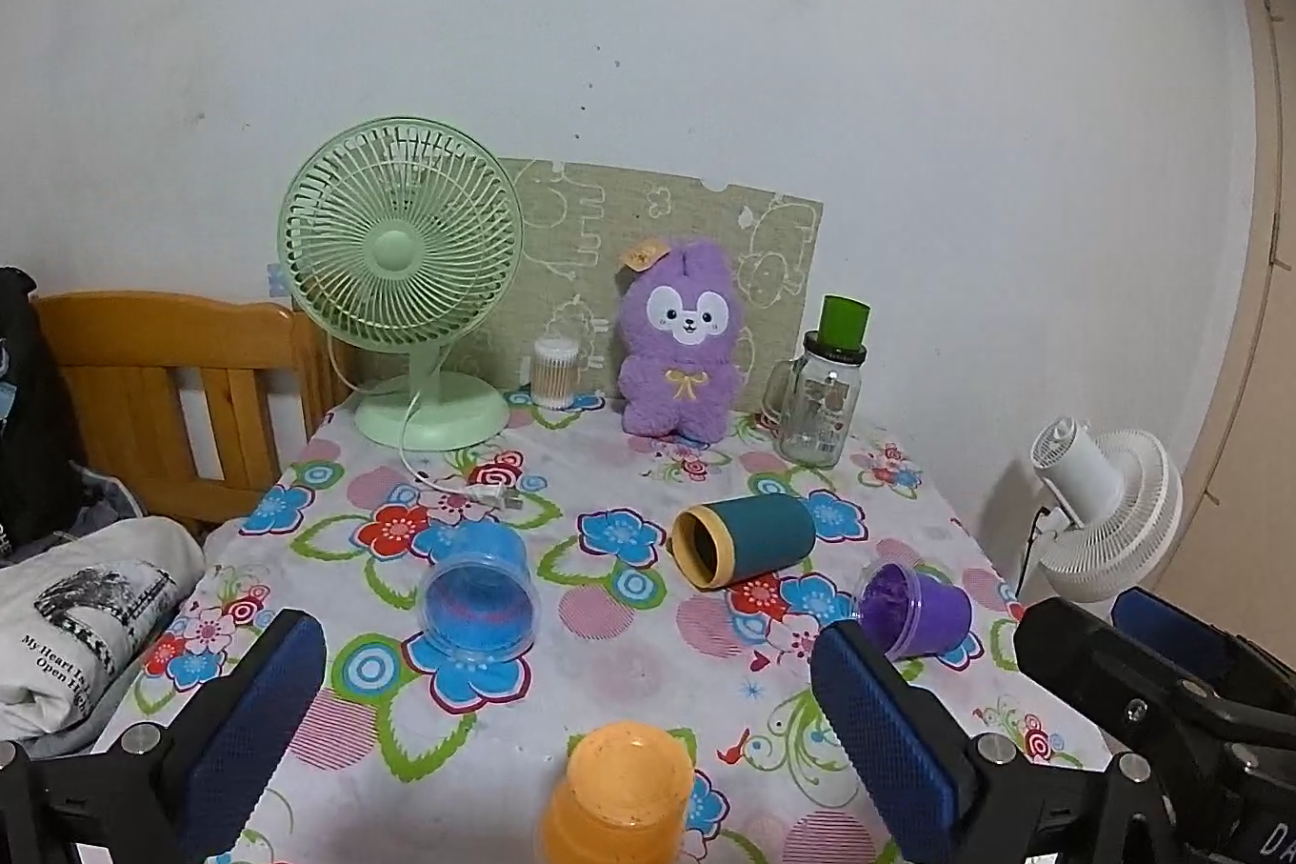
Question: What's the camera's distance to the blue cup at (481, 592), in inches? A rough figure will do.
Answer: Roughly 16 in from the viewpoint.

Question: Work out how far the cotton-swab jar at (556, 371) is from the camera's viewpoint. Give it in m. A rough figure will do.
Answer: Depth: 0.68 m.

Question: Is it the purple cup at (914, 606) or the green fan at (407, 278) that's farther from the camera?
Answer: I'd go with the green fan.

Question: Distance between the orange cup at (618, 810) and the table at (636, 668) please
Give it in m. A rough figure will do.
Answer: Around 0.17 m, point to point.

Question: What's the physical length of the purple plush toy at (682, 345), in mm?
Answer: I'd say 225 mm.

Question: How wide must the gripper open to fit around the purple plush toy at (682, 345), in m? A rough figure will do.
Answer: I'd estimate 0.13 m.

